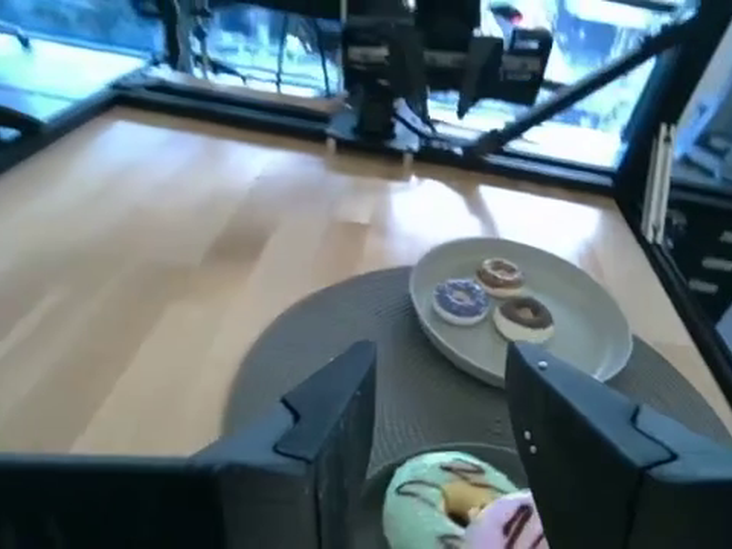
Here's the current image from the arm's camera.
[request] Taking 100 centimeters as the threshold, is the surface at (x=565, y=163) beyond it from the camera?
[reply] No
[request] Estimate how far from the lens the surface at (x=308, y=133) is. Use cm. Just the number.
[reply] 73.0
[request] Estimate the distance between the camera and the surface at (x=705, y=423). Use cm. Just the number.
[reply] 38.5
[request] How far does the camera sit from the surface at (x=311, y=412)? Use cm. Just the number.
[reply] 7.0
